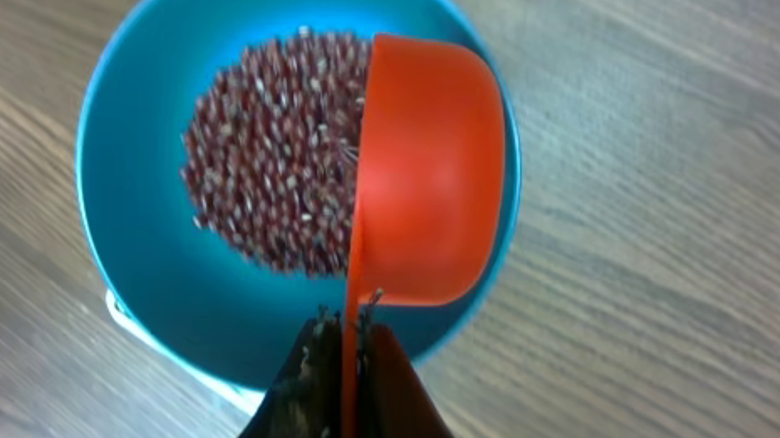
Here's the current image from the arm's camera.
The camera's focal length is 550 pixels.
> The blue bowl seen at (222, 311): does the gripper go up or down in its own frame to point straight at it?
Down.
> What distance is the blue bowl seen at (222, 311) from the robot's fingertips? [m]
0.16 m.
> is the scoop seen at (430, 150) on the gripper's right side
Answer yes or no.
Yes.
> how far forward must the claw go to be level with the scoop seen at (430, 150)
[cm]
2 cm.
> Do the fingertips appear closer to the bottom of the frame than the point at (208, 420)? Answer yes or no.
No.
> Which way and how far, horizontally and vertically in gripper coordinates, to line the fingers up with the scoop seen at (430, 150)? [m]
0.01 m to the right, 0.03 m up.
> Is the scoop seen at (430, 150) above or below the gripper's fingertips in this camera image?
Above.
